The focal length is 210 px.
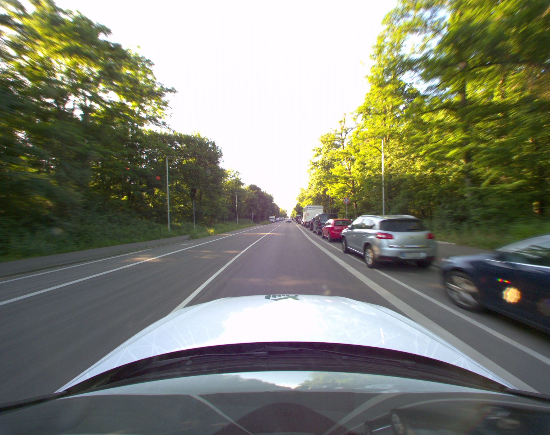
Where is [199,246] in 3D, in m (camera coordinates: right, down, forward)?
(-4.79, 1.81, 12.51)

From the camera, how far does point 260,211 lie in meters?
77.2

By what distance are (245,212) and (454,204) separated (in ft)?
202

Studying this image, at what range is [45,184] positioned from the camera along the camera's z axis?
421 inches

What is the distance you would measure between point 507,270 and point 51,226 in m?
20.1

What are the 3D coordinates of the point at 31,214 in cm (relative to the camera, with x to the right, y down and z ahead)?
(-1428, -11, 1187)

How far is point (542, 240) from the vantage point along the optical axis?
256cm

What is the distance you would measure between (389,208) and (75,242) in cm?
2558

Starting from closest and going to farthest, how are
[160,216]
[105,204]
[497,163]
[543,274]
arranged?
[543,274]
[497,163]
[105,204]
[160,216]

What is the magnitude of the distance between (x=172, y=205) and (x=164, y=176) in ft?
15.1

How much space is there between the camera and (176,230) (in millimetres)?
24297

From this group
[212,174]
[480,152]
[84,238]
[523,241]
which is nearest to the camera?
[523,241]

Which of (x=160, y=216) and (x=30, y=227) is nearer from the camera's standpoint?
(x=30, y=227)

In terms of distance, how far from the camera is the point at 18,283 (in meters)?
6.01

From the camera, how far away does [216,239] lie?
55.1 ft

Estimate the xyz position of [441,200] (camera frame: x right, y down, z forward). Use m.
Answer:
(11.42, -1.09, 14.46)

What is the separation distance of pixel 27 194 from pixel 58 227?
8.47 feet

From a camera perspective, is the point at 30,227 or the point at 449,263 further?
the point at 30,227

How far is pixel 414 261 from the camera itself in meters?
6.18

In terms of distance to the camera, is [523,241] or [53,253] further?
[53,253]

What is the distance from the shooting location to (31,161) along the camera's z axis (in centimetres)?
1174

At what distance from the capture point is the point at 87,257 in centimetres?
991

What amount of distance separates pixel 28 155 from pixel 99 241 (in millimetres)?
5682
